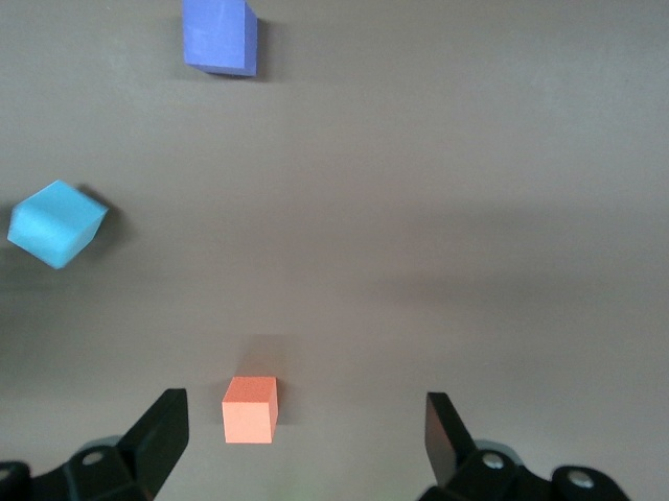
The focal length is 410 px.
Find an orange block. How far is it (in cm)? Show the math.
Location: (252, 409)
Edge pixels: (249, 376), (249, 443)
Span in pixels = 443 − 376 = 67 px
Real span ≈ 8.5 cm
Distance from the camera = focal length × real span ÷ span in pixels = 410 × 8.5 ÷ 67 = 52.0 cm
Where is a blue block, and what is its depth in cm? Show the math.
Location: (59, 223)
Edge pixels: (33, 255), (75, 188)
Span in pixels = √((75 − 33)² + (255 − 188)²) = 79 px
Real span ≈ 8.5 cm
Distance from the camera = focal length × real span ÷ span in pixels = 410 × 8.5 ÷ 79 = 44.1 cm
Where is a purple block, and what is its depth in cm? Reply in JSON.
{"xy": [220, 37], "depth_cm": 38.7}
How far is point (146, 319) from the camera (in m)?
0.539
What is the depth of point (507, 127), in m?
0.470
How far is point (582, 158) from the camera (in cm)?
47.9
